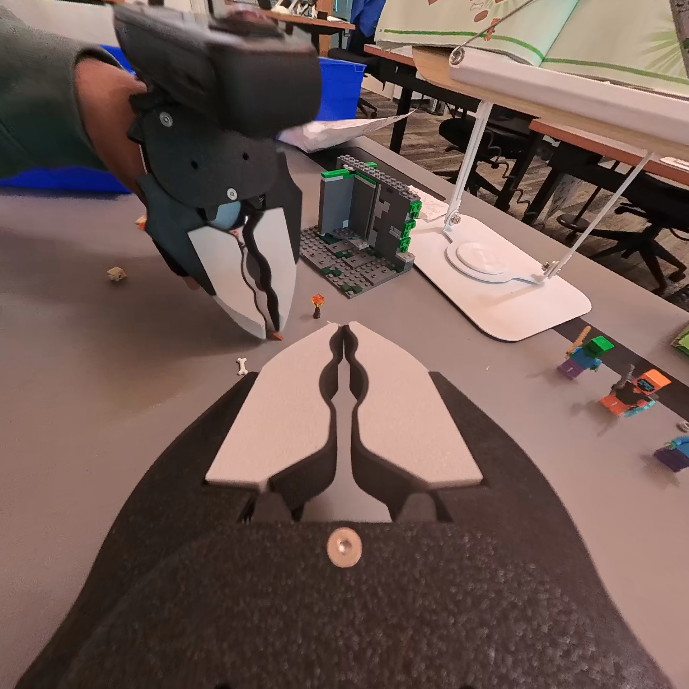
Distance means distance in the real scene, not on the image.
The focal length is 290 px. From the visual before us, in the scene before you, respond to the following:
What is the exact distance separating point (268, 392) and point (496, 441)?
2.51 inches

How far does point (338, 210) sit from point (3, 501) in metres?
0.347

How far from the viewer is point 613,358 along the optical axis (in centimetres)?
27.9

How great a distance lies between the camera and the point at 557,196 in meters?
1.878

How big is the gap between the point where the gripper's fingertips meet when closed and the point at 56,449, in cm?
18.5

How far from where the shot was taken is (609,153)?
110.5 centimetres

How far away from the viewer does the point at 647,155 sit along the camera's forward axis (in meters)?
0.225

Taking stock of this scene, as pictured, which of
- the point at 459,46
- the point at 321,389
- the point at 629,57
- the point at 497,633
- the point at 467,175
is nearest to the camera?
the point at 497,633

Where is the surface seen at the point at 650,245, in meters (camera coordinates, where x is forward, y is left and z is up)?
(1.670, -1.769, 0.569)

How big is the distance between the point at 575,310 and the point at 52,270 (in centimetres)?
52.2

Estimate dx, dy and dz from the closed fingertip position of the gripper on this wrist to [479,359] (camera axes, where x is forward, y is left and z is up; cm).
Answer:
(11.4, -12.0, -2.1)

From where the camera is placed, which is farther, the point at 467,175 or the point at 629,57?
the point at 467,175

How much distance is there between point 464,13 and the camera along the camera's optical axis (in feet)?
0.800

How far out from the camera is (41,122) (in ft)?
0.557

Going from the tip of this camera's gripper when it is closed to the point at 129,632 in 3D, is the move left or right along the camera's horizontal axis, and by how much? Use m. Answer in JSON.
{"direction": "left", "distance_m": 0.030}

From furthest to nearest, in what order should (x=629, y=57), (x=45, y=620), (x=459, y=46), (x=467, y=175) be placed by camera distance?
(x=467, y=175) → (x=459, y=46) → (x=629, y=57) → (x=45, y=620)

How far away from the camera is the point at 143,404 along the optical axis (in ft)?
0.636

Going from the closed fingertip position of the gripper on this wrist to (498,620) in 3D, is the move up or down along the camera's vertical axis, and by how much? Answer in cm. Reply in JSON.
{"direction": "down", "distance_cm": 4.8}

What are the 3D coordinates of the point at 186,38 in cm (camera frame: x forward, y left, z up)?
(9.1, 5.0, 9.6)

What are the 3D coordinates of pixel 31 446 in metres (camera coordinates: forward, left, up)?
(0.169, 0.183, -0.060)

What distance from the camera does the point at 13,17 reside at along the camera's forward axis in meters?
0.162

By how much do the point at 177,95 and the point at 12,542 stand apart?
0.219 m

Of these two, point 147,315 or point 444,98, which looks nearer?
point 147,315

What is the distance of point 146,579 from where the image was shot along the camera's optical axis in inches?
1.80

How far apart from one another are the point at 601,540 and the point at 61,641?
247 millimetres

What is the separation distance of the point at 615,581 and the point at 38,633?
0.284 meters
